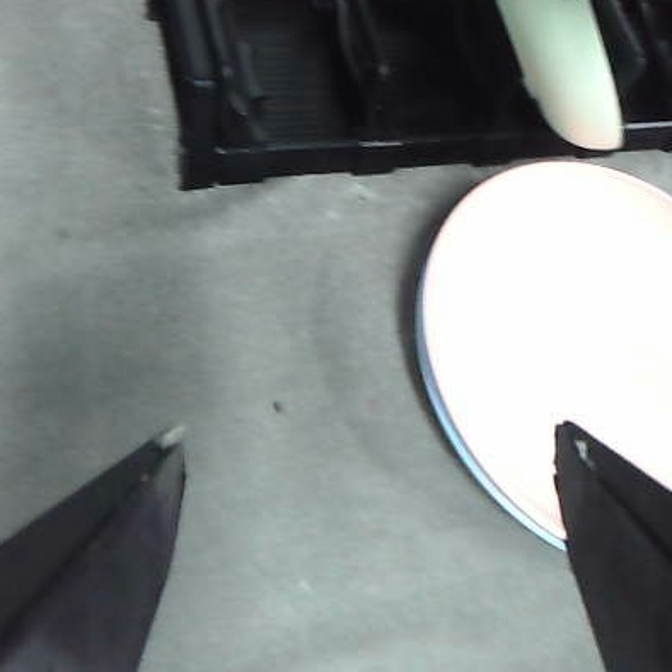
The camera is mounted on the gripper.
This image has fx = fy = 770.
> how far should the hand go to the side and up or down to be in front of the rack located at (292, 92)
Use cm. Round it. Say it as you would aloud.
left: four centimetres, up: one centimetre
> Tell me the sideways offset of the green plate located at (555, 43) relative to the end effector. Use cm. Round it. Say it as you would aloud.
right: seven centimetres
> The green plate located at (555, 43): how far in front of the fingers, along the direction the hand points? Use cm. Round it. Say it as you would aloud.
twenty-two centimetres
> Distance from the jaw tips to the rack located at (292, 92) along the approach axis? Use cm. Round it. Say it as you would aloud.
thirty-one centimetres
